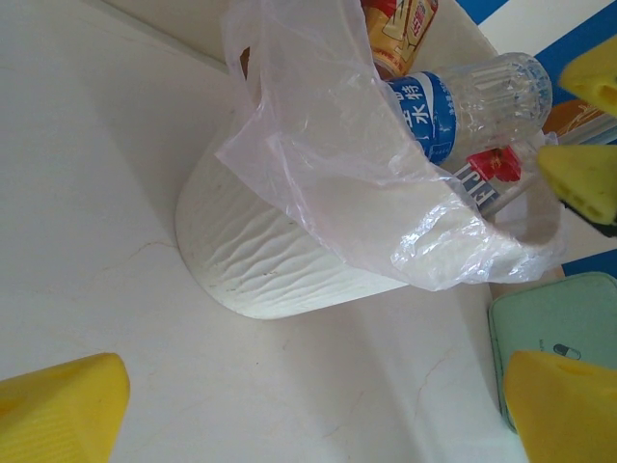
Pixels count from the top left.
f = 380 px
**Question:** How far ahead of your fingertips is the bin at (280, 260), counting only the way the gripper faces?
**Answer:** about 194 mm

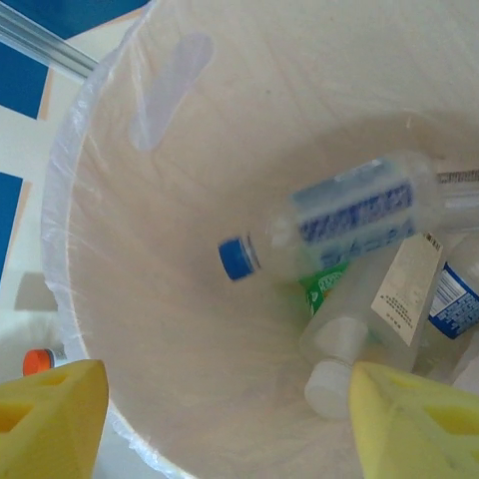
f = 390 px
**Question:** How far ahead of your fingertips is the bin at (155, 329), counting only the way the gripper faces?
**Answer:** about 133 mm

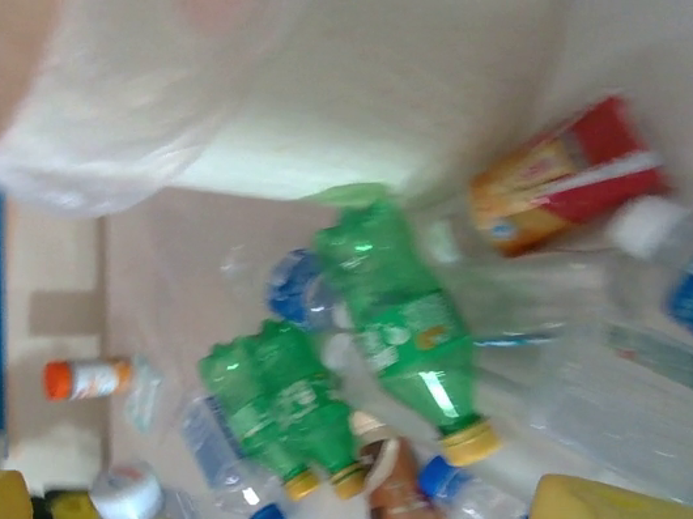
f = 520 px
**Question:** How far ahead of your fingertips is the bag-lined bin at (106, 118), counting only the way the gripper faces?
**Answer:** about 115 mm

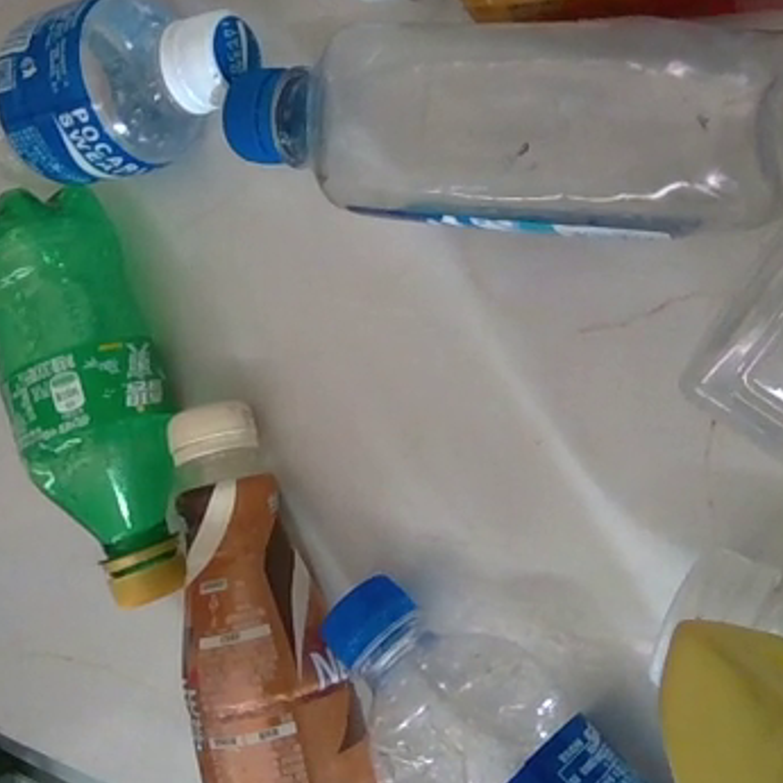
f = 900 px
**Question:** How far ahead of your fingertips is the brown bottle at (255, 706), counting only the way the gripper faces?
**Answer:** about 130 mm

